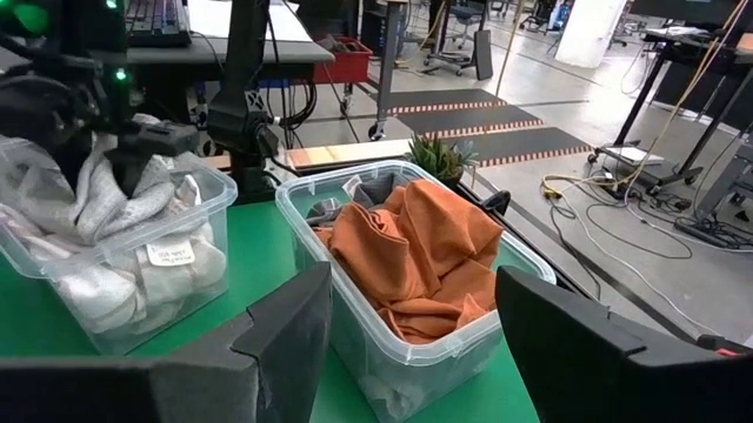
Counting only the direction the gripper points, the rust orange towel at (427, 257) is ahead of the jaw tips by 0.25 m.
In the photo, the rust orange towel is found to the right of the gripper.
